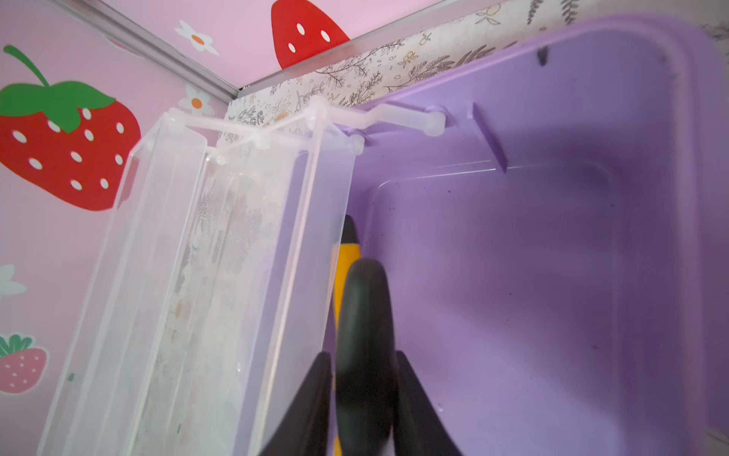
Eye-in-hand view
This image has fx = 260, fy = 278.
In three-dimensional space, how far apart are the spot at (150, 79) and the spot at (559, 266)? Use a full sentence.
distance from the spot at (150, 79) to the spot at (559, 266) is roughly 0.637 m

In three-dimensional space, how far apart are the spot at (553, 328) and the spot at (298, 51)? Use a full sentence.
distance from the spot at (553, 328) to the spot at (298, 51) is roughly 0.402 m

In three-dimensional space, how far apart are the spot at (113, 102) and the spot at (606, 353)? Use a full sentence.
distance from the spot at (113, 102) to the spot at (606, 353) is roughly 0.659 m

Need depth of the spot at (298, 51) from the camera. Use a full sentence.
The spot at (298, 51) sits 0.358 m from the camera.

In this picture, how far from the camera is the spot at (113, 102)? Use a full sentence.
Along the camera's viewing axis, the spot at (113, 102) is 0.432 m out.

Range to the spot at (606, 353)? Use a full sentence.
The picture puts the spot at (606, 353) at a depth of 0.103 m.

